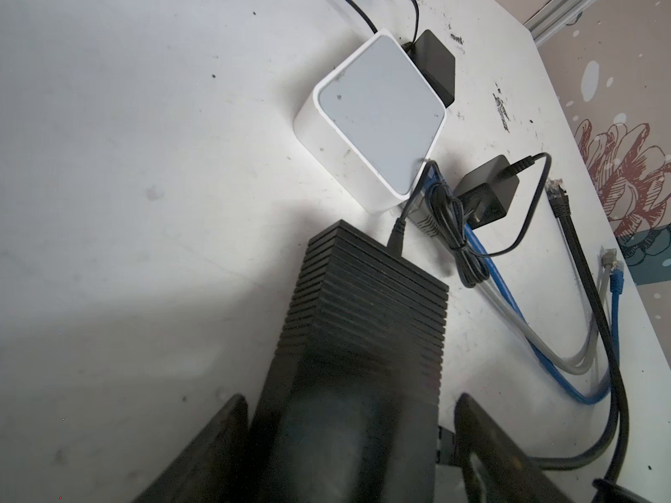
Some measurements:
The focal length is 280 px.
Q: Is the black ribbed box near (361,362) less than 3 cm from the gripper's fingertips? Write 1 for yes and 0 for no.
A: 1
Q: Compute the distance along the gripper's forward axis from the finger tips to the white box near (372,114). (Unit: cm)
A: About 10 cm, forward only.
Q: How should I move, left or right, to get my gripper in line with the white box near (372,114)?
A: Pretty sure it's right.
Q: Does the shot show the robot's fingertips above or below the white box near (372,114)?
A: In the shot, the robot's fingertips are below the white box near (372,114).
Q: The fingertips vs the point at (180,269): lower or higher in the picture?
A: The fingertips are lower in the picture.
